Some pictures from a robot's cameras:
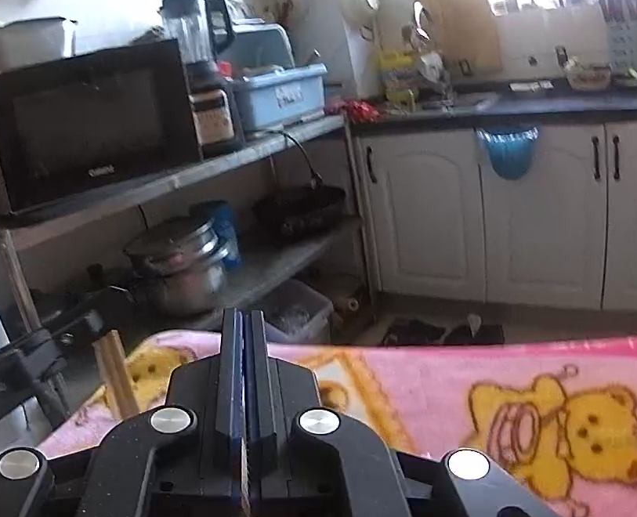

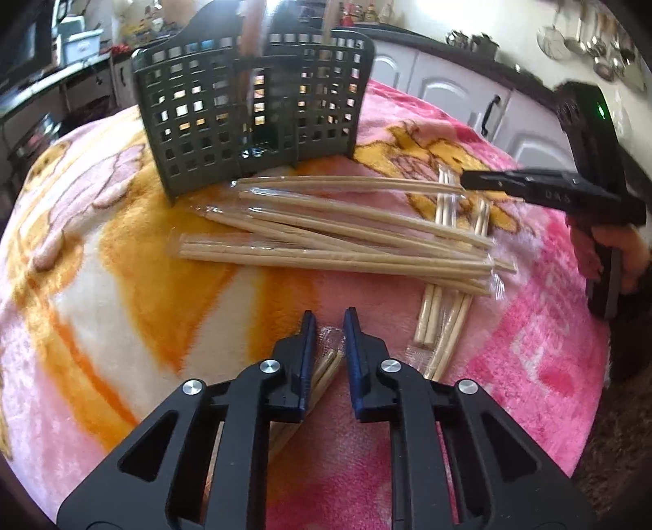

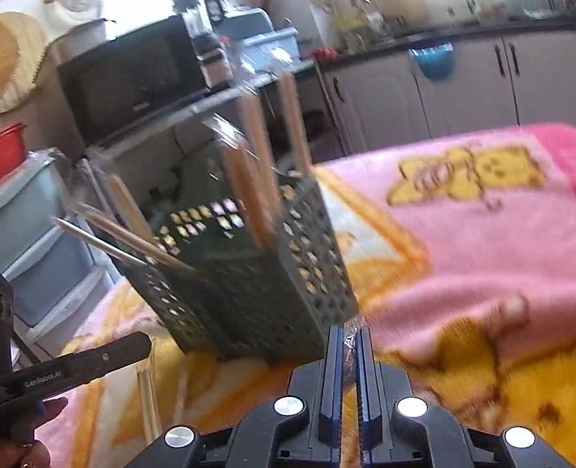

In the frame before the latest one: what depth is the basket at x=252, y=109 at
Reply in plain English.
I'd say 5.9 in.
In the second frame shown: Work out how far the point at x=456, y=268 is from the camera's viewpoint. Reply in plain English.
About 5.3 in.
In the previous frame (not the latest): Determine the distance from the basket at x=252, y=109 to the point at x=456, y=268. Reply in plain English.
I get 6.7 in.
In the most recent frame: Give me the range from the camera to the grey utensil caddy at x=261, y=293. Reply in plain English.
About 8.7 in.
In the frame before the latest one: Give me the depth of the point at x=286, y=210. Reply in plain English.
6.3 in, roughly.
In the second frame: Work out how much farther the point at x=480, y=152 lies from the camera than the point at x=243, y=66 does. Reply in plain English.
Approximately 7.4 in.
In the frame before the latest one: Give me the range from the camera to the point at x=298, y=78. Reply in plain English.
Maybe 5.6 in.
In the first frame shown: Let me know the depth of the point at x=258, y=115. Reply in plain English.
50.8 in, roughly.
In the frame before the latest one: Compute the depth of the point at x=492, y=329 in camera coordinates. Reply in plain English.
About 5.0 in.
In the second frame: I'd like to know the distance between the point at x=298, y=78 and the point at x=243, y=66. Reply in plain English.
Around 1.7 in, point to point.
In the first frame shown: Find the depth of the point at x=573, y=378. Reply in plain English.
Its depth is about 19.4 in.
